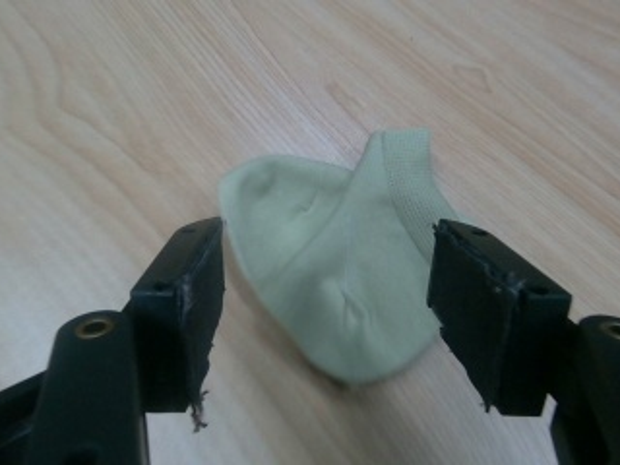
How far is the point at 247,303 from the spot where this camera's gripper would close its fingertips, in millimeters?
57

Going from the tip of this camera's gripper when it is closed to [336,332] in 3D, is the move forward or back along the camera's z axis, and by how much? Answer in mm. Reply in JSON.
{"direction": "forward", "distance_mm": 29}

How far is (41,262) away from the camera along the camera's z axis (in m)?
0.162

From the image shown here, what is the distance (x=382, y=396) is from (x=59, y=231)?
0.142m

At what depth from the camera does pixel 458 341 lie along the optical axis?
91 millimetres

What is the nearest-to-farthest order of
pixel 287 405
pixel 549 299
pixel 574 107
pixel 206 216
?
pixel 549 299 → pixel 287 405 → pixel 206 216 → pixel 574 107

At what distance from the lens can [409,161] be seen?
161 millimetres

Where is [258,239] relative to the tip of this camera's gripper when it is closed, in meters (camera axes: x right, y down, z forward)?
(-0.022, -0.004, 0.049)

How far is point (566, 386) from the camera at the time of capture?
2.75 inches

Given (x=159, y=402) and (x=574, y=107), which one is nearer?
(x=159, y=402)

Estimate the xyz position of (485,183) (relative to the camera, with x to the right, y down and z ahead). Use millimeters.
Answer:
(75, -21, 184)

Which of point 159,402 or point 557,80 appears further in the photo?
point 557,80

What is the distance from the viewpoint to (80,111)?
0.191 meters

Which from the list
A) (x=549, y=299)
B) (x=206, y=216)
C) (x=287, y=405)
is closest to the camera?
(x=549, y=299)

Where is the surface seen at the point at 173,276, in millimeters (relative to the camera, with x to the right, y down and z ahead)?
(-24, 8, 73)

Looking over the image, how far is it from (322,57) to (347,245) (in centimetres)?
10.8

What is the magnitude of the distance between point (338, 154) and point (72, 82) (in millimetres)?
134

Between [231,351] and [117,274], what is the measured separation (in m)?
0.055

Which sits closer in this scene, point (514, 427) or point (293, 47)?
point (514, 427)

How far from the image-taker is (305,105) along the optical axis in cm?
19.6

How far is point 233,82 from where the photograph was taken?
0.200m

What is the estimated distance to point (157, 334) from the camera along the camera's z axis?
0.231 feet

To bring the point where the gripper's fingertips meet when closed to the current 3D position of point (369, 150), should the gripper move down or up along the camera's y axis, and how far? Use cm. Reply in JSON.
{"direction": "up", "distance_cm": 3.8}

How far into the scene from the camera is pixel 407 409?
0.484ft

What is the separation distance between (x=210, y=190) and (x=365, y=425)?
10.9 centimetres

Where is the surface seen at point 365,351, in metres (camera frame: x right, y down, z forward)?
(0.018, 0.039, 0.140)

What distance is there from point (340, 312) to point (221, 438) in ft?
0.193
